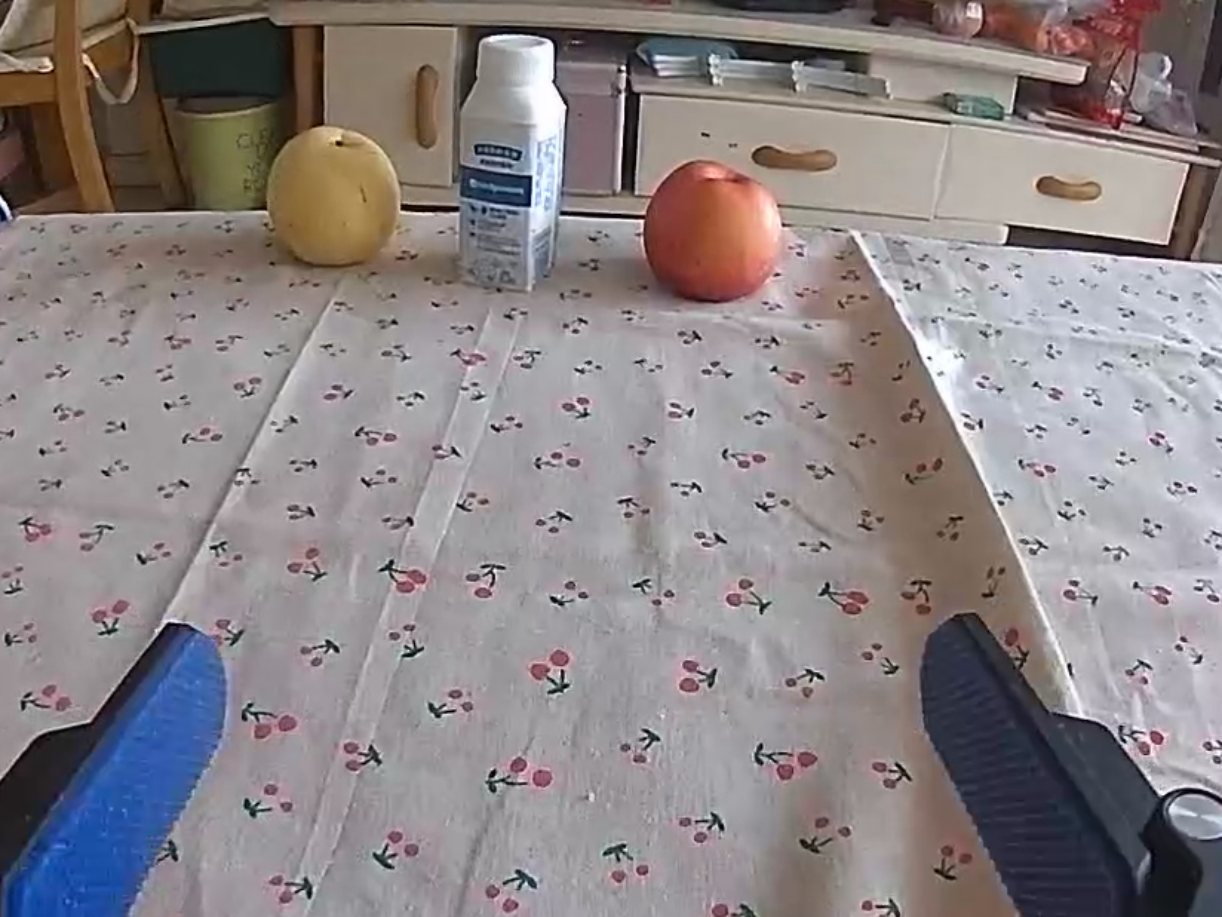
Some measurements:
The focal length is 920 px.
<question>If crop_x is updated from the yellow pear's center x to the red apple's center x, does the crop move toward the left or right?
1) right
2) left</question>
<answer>1)</answer>
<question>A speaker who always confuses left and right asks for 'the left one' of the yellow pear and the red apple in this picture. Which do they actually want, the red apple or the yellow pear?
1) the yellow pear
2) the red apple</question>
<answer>2)</answer>
